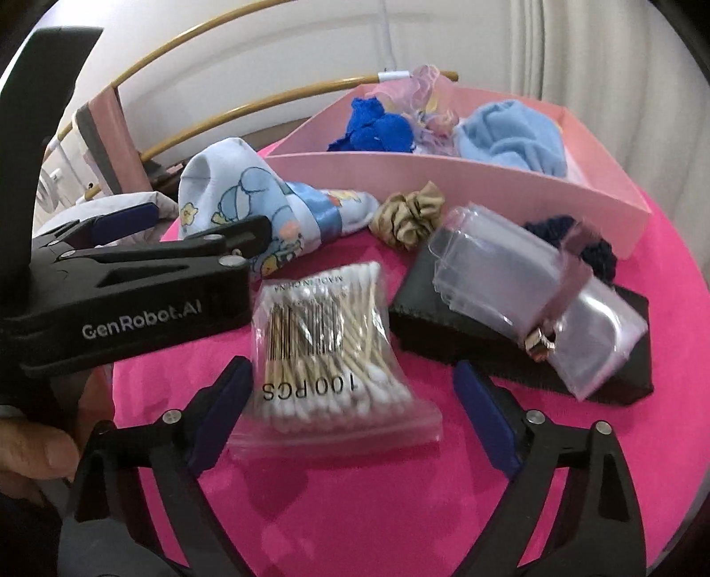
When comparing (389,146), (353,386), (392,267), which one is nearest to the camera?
(353,386)

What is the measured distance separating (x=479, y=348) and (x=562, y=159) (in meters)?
0.18

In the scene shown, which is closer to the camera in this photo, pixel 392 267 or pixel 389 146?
pixel 392 267

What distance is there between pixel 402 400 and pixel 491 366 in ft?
0.15

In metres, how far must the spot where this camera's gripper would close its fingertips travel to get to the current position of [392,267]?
0.06

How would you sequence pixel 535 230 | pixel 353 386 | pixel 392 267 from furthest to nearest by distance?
pixel 392 267, pixel 535 230, pixel 353 386

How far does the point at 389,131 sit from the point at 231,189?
0.14 meters

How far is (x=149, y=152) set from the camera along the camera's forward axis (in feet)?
3.20

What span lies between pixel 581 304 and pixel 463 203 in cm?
11.7

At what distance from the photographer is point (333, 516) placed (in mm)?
86

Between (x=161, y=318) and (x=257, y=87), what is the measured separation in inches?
61.70

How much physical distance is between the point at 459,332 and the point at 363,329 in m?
0.04

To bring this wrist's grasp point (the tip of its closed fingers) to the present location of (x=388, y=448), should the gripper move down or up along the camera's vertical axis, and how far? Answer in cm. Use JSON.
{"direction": "down", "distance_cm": 3.3}

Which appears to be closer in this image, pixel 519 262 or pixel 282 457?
pixel 519 262

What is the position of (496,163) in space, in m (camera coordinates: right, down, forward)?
(0.117, -0.099, 0.184)

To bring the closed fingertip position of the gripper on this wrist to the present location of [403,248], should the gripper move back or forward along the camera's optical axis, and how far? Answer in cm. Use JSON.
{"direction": "forward", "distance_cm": 4.1}

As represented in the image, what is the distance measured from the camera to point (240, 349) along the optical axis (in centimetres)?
14.5

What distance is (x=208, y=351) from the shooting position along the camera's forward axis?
14.8 cm

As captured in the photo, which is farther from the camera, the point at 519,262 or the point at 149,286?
the point at 519,262

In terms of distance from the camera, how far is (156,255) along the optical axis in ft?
0.26

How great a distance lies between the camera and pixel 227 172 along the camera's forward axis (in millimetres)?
128

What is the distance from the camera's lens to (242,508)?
0.295 feet

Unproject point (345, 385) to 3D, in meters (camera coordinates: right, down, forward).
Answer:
(-0.003, 0.038, 0.098)

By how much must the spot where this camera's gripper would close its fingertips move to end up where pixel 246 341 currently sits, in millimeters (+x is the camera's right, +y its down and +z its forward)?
(-62, -4, 19)

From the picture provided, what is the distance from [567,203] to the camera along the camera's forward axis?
0.13 m

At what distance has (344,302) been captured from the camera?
0.12m

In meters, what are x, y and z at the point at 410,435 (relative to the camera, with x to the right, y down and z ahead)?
(0.024, 0.063, 0.101)
